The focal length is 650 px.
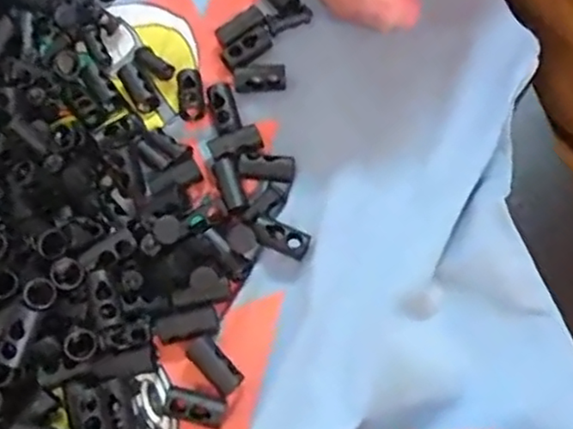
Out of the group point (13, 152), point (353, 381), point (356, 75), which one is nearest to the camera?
point (353, 381)

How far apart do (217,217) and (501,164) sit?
9.2 cm

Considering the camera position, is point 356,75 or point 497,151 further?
point 356,75

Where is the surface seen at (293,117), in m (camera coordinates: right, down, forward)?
(0.002, -0.034, 0.227)

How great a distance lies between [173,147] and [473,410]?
0.411ft

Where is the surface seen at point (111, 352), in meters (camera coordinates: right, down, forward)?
(-0.052, 0.041, 0.193)

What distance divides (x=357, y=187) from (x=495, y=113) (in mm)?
52

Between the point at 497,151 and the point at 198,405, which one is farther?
the point at 497,151

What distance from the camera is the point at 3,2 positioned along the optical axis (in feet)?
0.782

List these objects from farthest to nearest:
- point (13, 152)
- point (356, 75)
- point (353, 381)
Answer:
point (356, 75)
point (13, 152)
point (353, 381)

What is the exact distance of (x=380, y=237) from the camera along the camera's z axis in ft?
0.653

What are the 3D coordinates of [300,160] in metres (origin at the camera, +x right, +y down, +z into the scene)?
(0.005, -0.018, 0.218)

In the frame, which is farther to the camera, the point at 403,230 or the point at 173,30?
the point at 173,30

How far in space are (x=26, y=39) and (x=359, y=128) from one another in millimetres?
126

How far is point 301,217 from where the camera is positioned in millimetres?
210

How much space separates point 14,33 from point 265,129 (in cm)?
9.8

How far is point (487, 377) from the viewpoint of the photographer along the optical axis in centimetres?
19.3

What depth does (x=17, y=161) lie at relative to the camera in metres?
0.208

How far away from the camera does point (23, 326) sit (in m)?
0.184

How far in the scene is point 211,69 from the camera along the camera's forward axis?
0.236 meters

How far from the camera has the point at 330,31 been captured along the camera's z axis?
240 millimetres

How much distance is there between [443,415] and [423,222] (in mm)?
57

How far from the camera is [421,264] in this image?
0.637ft
